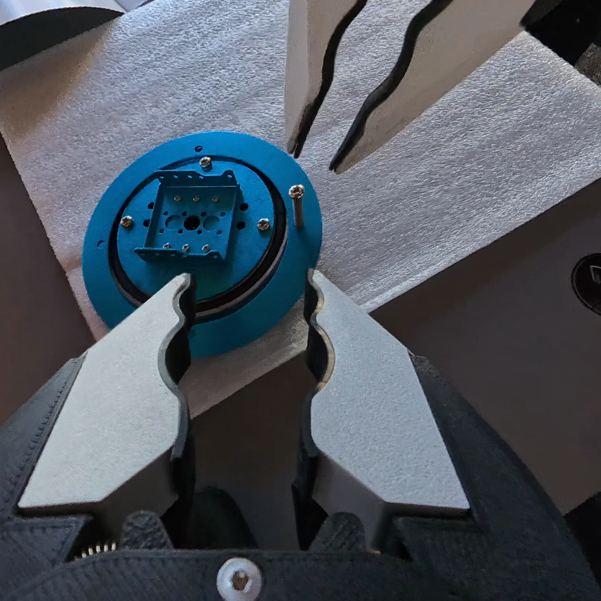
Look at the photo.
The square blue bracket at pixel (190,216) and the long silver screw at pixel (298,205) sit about 2.1 inches from each other.
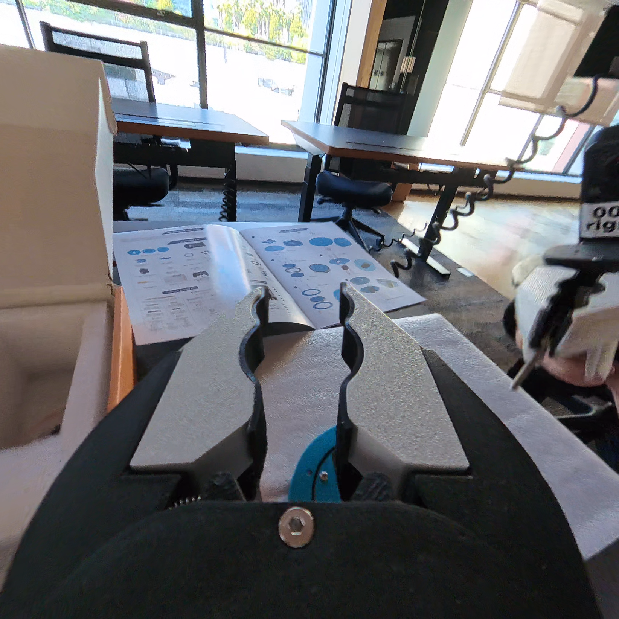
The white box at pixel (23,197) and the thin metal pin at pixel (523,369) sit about 14.6 inches from each other.
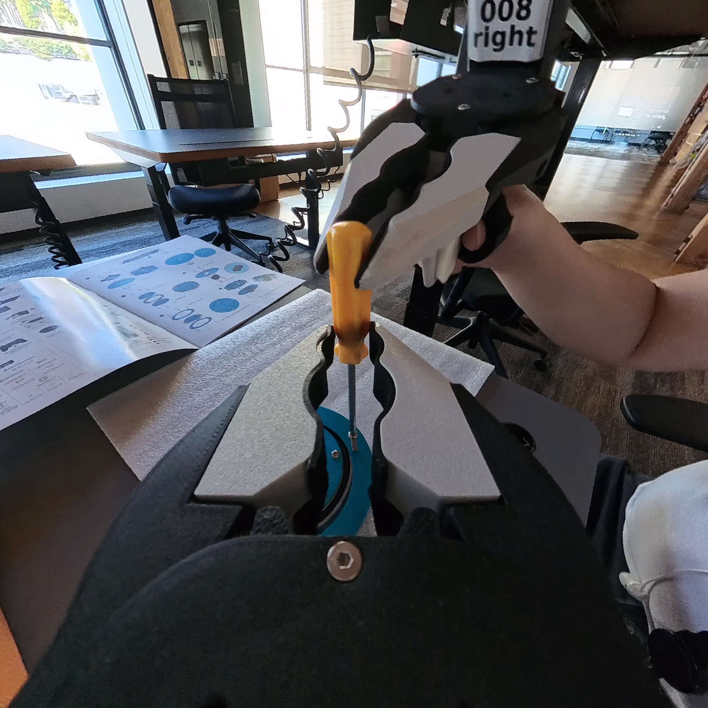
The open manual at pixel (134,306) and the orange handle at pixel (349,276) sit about 16.2 inches from each other.
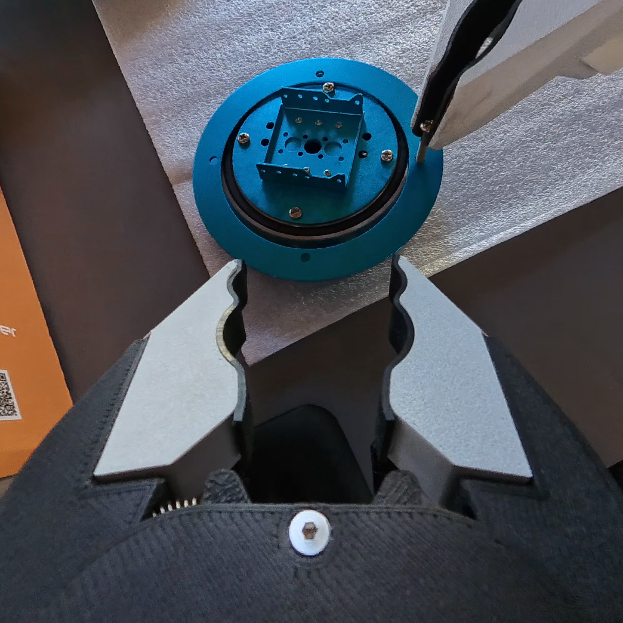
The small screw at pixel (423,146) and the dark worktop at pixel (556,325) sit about 4.3 inches from each other.
